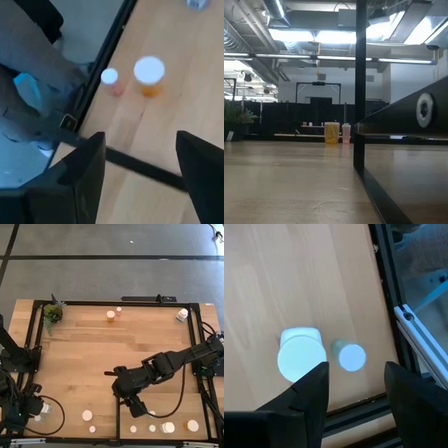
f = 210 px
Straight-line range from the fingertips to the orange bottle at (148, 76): 214 millimeters.
